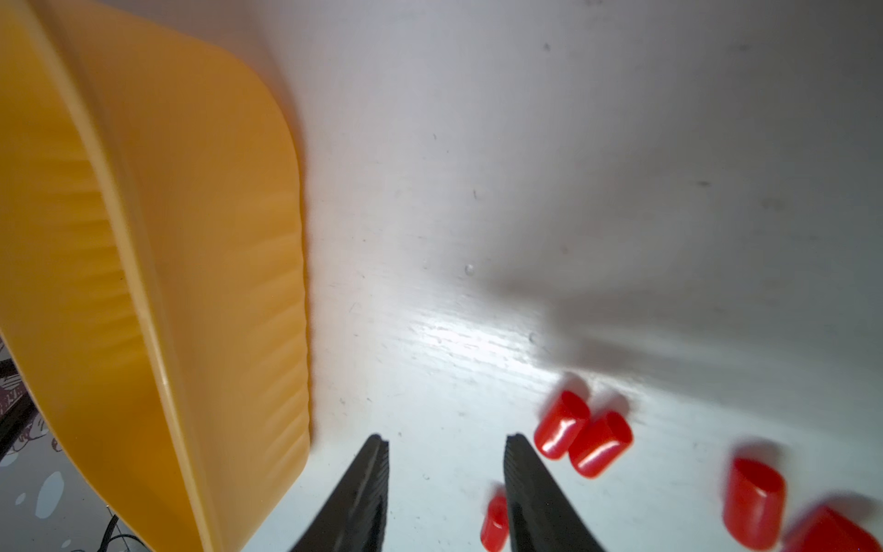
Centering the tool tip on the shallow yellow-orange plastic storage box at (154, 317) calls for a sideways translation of 3.0 inches left.
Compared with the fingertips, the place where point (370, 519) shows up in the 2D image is lower.
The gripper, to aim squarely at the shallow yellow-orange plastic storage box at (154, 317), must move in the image up.
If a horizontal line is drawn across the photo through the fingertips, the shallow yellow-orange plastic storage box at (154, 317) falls above it.
